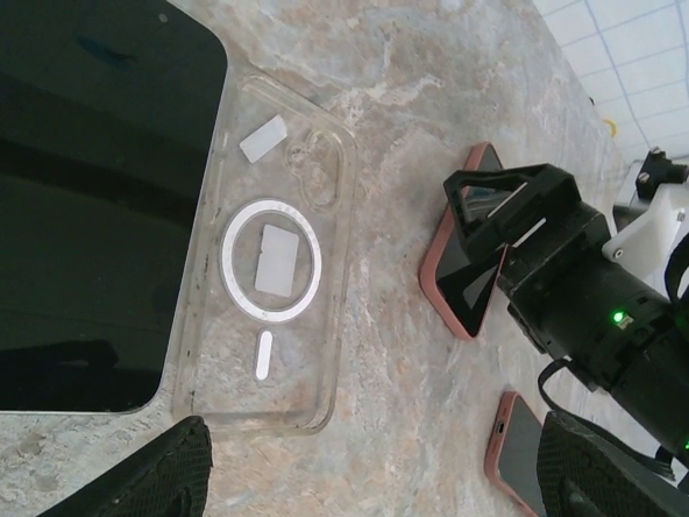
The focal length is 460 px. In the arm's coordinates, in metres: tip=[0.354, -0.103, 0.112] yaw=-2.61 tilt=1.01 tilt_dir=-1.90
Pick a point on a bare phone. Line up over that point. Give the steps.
Bare phone: pixel (473, 280)
Where the gripper would land: (159, 396)
Offset right in the picture ≈ 0.213 m
Offset up in the picture ≈ 0.056 m
Picture right, in the arm's axes = (cos(yaw), sin(yaw)) = (cos(-2.61), sin(-2.61)) = (-0.862, -0.507)
Picture up, in the arm's axes = (-sin(yaw), cos(yaw)) = (0.507, -0.862)
Move = offset right · picture right + offset up · picture up = 0.213 · (-0.862, -0.507) + 0.056 · (0.507, -0.862) = (-0.155, -0.156) m
Goal = tip + move = (0.354, -0.103) + (-0.155, -0.156) = (0.199, -0.259) m
Length of the move = √((-0.155)² + (-0.156)²) = 0.220 m
Lined up before the move (within 0.02 m)? 0.220 ≥ 0.02, so no
